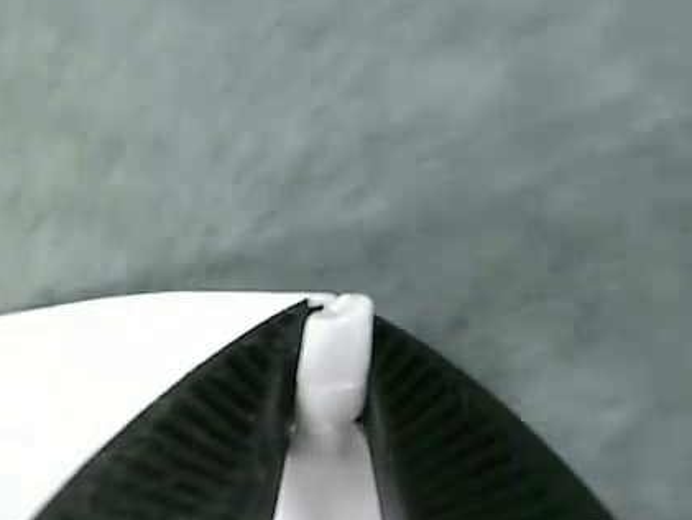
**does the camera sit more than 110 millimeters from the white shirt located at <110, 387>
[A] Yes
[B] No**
[A]

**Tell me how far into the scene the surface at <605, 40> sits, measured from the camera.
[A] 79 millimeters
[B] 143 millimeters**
[B]

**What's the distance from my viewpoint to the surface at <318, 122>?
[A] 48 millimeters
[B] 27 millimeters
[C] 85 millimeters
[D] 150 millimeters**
[D]

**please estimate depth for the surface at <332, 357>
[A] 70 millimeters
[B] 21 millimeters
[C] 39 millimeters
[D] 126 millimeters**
[D]

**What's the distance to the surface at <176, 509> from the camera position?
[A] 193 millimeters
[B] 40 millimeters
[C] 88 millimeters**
[C]

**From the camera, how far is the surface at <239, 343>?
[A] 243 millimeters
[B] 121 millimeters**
[B]

